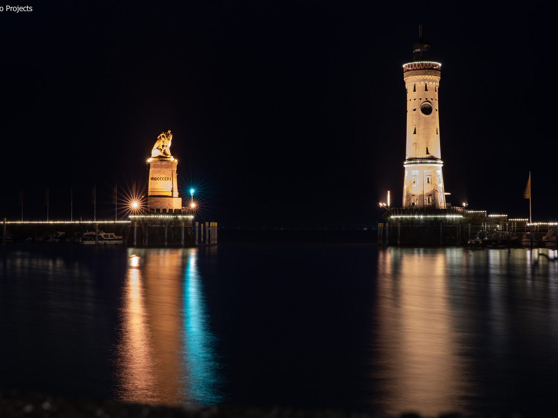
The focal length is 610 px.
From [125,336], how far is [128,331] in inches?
38.8

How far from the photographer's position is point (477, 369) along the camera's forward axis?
12.9 m

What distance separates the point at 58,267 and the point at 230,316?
28645 mm

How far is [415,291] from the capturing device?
96.3 feet

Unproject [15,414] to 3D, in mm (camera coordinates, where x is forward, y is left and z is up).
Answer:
(6049, 2591, -2025)

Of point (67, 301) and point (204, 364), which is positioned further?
point (67, 301)

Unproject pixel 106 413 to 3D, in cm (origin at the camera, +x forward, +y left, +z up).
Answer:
(602, 169, -201)

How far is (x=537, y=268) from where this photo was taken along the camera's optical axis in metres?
43.1

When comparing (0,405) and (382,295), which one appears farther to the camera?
(382,295)

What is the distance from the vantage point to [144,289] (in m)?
29.7

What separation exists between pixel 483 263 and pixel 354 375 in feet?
132

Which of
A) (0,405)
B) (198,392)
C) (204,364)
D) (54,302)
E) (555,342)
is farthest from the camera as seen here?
(54,302)

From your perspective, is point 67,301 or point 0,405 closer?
point 0,405

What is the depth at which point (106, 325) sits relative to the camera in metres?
19.0

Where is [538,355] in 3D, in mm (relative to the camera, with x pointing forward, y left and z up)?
(14408, -6119, -3465)

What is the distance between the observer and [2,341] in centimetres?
1657

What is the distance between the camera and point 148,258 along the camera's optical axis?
190 ft

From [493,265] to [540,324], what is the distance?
28308 millimetres

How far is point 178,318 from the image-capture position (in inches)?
816

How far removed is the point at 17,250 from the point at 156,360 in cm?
7033

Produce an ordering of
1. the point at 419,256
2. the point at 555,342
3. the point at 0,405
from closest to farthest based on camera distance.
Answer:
the point at 0,405 → the point at 555,342 → the point at 419,256

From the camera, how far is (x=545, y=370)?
12.9 metres

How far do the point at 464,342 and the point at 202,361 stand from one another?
23.2ft
